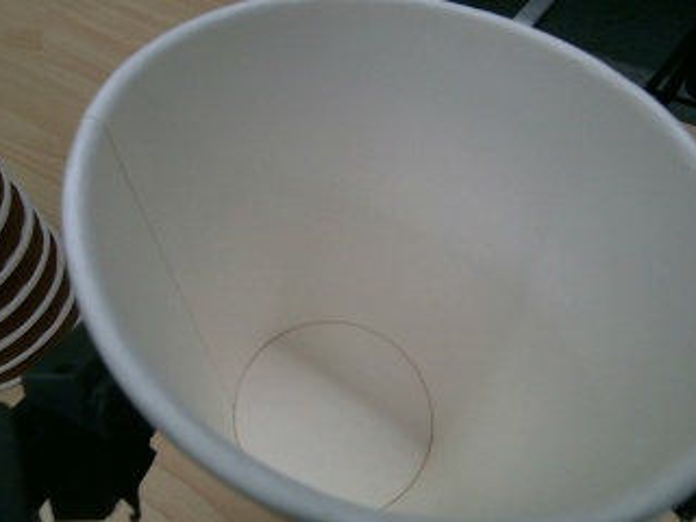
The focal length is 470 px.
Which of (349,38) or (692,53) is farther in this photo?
(692,53)

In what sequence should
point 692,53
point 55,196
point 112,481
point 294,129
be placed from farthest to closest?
point 692,53
point 55,196
point 294,129
point 112,481

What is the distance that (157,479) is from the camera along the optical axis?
0.194 meters

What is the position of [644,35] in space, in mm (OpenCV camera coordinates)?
(885, -673, 1435)

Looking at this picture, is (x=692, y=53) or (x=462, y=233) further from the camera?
(x=692, y=53)

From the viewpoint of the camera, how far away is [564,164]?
0.287 feet

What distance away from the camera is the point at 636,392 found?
0.071m

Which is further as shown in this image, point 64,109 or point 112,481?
point 64,109

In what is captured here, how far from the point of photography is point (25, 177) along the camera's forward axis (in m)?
0.283

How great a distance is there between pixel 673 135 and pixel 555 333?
0.039 meters

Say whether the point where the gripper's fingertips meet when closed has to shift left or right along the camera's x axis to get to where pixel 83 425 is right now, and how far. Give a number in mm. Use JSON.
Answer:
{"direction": "left", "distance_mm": 41}

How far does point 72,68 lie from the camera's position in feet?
1.115

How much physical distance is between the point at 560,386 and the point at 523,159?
4.3cm

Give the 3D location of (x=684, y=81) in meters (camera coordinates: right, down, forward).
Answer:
(0.560, -0.300, 0.805)

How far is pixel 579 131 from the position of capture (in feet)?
0.276

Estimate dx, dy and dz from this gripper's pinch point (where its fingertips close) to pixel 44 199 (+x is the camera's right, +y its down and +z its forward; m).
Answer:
(-0.186, -0.044, 0.161)

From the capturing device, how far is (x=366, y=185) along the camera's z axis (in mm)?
107

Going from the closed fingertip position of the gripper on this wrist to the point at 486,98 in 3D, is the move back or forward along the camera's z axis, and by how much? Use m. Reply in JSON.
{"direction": "back", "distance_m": 0.023}

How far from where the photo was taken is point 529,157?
9.1cm

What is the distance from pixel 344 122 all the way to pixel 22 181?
273 millimetres

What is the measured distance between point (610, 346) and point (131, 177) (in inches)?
3.23

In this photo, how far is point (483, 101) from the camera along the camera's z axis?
0.090 m

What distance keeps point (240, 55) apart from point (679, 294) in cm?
7.9

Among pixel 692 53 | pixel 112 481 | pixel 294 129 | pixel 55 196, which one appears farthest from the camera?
pixel 692 53

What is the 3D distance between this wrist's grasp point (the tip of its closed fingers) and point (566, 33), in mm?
1634

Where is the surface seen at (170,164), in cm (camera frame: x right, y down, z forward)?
(-3.0, -1.6, 7.9)

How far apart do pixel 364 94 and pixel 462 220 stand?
0.034 meters
